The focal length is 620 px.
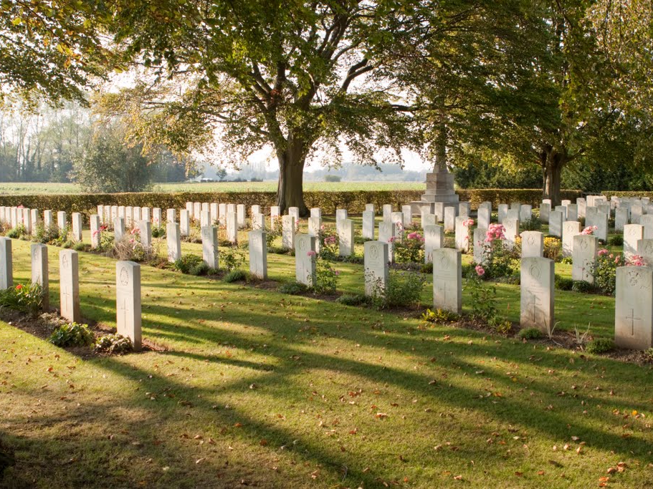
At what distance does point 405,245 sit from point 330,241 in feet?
5.35

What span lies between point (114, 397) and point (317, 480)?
2263mm

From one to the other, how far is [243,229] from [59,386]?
14.0 m

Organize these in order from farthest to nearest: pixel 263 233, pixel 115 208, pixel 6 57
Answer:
1. pixel 115 208
2. pixel 6 57
3. pixel 263 233

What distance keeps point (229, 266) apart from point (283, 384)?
6.13 meters

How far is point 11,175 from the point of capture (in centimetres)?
6732

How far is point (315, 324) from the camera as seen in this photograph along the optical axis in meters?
7.72

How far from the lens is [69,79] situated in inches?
804

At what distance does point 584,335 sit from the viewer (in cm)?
658

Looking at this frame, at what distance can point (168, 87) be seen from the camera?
22.8 metres

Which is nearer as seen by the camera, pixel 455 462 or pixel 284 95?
pixel 455 462

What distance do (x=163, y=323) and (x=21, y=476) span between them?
411 centimetres

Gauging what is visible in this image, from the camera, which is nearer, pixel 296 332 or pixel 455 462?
pixel 455 462

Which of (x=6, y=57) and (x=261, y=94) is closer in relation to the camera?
(x=6, y=57)

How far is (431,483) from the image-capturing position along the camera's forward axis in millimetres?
3798

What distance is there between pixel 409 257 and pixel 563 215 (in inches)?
292

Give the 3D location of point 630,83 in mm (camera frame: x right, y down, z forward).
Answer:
(7677, -4074, 15444)

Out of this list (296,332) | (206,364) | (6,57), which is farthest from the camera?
(6,57)

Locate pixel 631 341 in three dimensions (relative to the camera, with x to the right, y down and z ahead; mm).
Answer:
(3167, 1014, 6357)

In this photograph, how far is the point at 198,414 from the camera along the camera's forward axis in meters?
4.89

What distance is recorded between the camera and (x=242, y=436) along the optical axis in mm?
4498

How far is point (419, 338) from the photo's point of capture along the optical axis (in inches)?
276

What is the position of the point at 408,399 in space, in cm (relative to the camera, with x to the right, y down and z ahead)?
(69, 130, 518)
